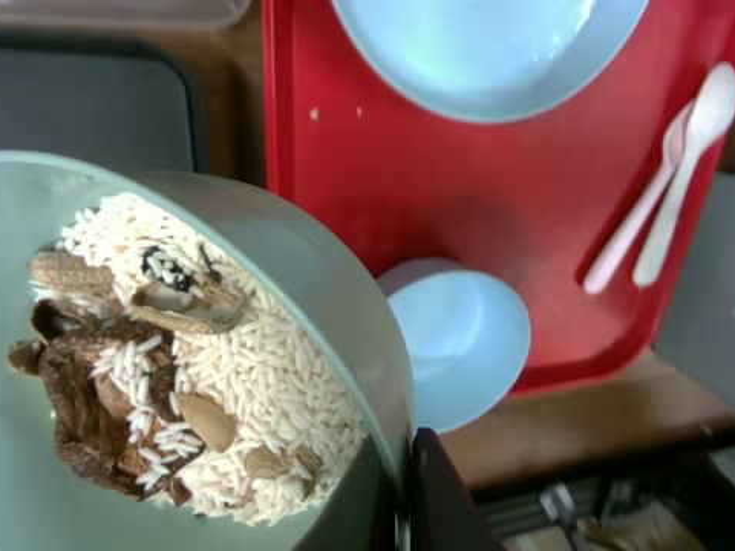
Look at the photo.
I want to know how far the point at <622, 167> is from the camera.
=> 0.324 metres
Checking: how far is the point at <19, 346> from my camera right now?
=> 0.130 metres
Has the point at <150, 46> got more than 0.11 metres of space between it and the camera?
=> yes
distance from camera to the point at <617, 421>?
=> 0.447 metres
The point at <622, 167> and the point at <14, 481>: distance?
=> 0.349 metres
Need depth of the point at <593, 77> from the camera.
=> 0.270 metres
